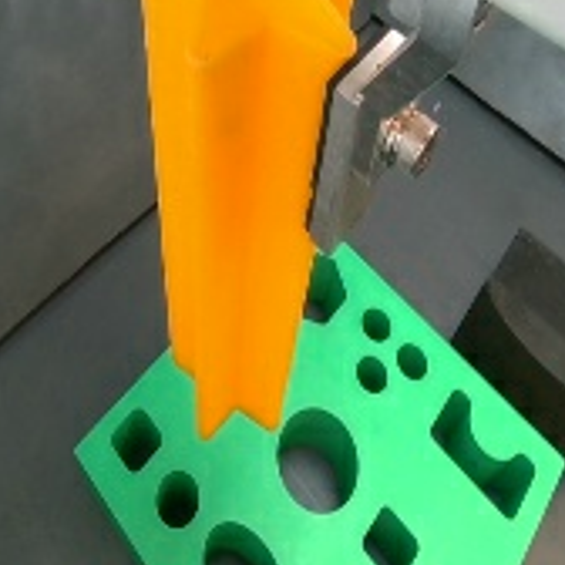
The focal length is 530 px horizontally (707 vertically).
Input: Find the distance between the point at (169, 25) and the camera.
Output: about 0.125 meters
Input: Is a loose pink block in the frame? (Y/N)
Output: N
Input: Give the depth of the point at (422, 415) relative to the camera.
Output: about 0.374 meters
